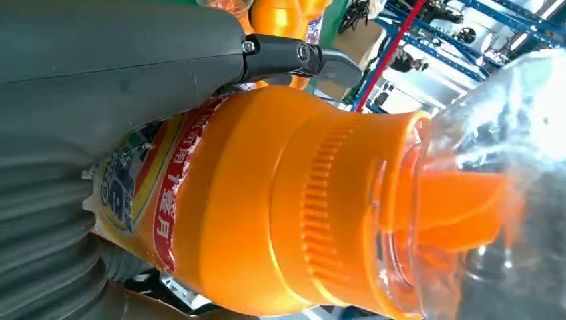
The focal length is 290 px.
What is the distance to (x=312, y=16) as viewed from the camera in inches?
17.23

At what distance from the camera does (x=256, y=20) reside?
38.1cm

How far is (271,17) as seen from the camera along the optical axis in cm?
37.5

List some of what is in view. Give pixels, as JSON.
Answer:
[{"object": "bottle", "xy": [267, 201]}]

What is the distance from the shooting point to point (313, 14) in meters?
0.435
